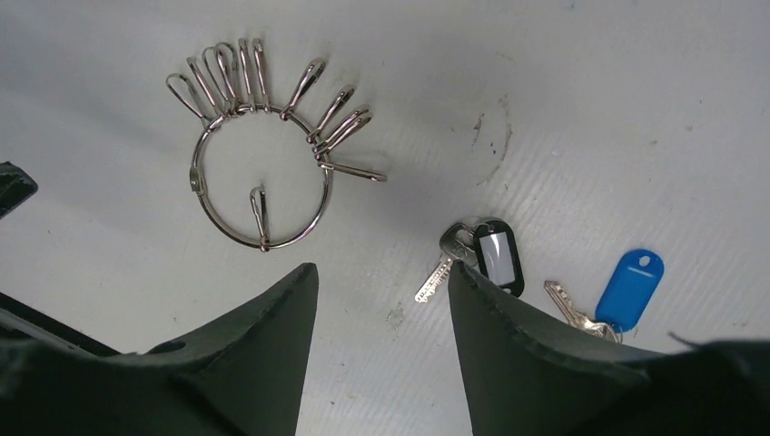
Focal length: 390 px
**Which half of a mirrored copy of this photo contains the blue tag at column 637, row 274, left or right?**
left

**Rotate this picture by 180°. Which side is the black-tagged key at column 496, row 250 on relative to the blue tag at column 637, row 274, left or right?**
right

